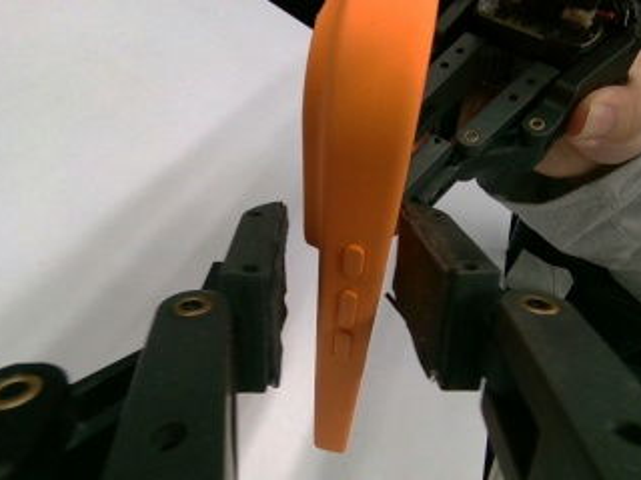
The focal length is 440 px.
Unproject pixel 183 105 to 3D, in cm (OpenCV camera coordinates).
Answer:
(-10.4, -10.3, 32.8)

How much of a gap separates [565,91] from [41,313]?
238 mm

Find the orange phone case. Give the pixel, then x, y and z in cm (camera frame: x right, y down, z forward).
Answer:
[361, 201], at (0.7, -0.7, 7.4)

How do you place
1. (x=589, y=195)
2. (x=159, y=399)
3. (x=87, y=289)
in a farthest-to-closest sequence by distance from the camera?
1. (x=589, y=195)
2. (x=87, y=289)
3. (x=159, y=399)

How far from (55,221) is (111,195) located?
0.035m

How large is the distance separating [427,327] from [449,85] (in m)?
0.120

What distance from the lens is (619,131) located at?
173 mm

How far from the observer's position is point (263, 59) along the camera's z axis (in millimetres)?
415

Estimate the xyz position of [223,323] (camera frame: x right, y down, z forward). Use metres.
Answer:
(-0.016, 0.013, 0.070)

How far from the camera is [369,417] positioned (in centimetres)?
24.0

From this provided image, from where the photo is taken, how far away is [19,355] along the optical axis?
18.6cm

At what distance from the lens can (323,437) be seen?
14.5 cm

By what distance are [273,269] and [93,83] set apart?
0.948 ft

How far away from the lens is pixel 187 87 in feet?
1.123

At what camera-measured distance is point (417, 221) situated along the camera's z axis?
3.95 inches

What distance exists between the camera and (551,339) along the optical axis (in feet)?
0.215

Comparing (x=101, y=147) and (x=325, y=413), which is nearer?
(x=325, y=413)

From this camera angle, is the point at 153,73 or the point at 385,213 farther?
the point at 153,73
